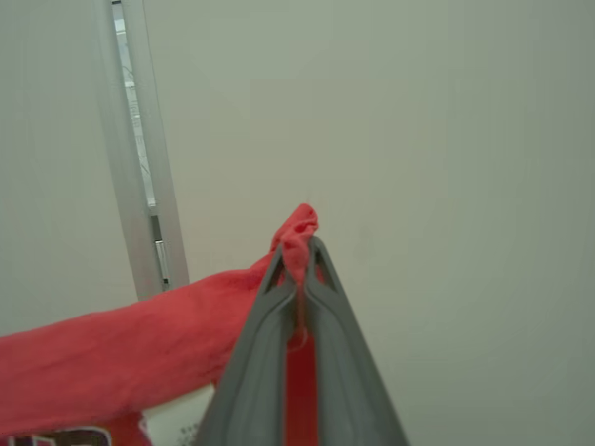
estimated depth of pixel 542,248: 47.8 centimeters
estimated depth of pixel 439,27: 41.5 centimeters
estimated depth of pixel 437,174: 45.4 centimeters
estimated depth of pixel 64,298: 45.9 centimeters
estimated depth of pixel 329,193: 45.2 centimeters
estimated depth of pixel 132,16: 39.3 centimeters
